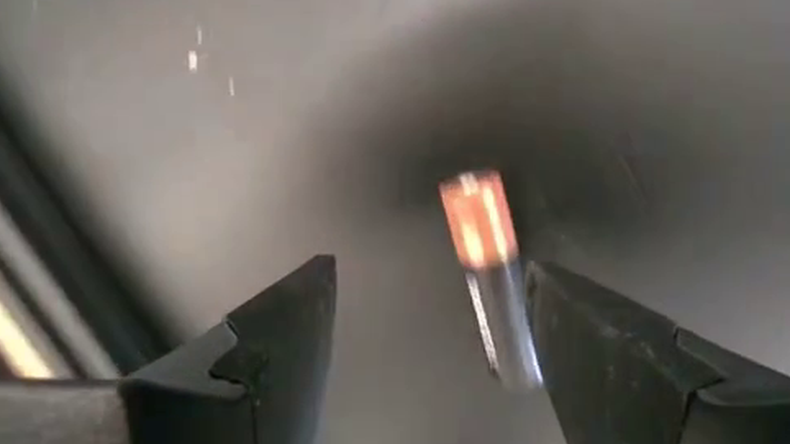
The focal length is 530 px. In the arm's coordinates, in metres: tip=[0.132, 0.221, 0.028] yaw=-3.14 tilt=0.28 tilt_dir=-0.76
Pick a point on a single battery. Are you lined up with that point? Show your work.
Single battery: pixel (485, 262)
Spot straight below the gripper: (443, 254)
Gap right in the picture ≈ 0.011 m
Gap up in the picture ≈ 0.003 m
Picture right, in the arm's axes = (cos(yaw), sin(yaw)) = (cos(-3.14), sin(-3.14)) = (-1.000, -0.002)
Picture up, in the arm's axes = (-sin(yaw), cos(yaw)) = (0.002, -1.000)
Move = gap right × picture right + gap up × picture up = 0.011 × (-1.000, -0.002) + 0.003 × (0.002, -1.000) = (-0.011, -0.003) m
Goal = tip + move = (0.132, 0.221) + (-0.011, -0.003) = (0.121, 0.218) m
Length of the move = √((-0.011)² + (-0.003)²) = 0.011 m
Lined up (within 0.02 m)? 0.011 < 0.02, so yes
